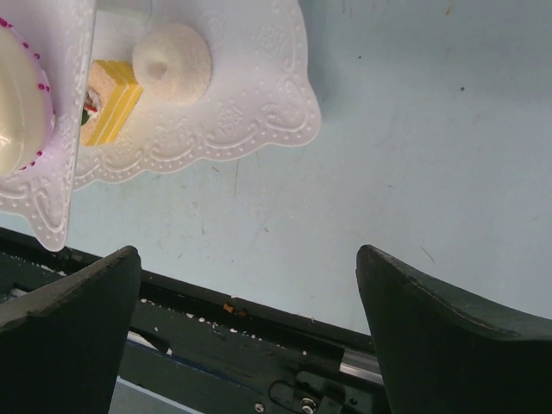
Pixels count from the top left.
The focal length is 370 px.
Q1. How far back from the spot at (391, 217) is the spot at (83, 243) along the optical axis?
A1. Around 11.0 cm, I think.

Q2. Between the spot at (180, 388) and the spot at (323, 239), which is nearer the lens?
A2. Should be the spot at (323, 239).

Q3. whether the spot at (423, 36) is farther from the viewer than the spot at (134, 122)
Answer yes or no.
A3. No.

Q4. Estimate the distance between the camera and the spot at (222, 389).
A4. Maybe 37.2 cm.

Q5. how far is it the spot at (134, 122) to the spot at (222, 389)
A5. About 27.3 cm apart.

